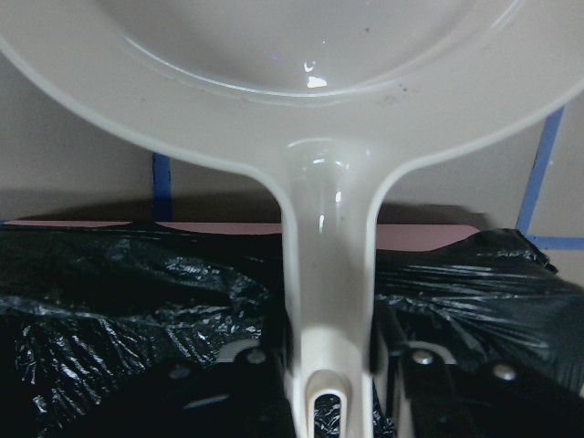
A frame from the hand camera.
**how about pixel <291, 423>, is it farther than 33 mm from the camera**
yep

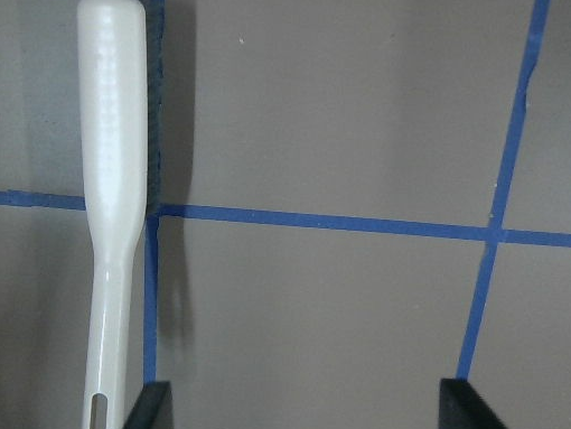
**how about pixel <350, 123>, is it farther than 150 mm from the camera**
yep

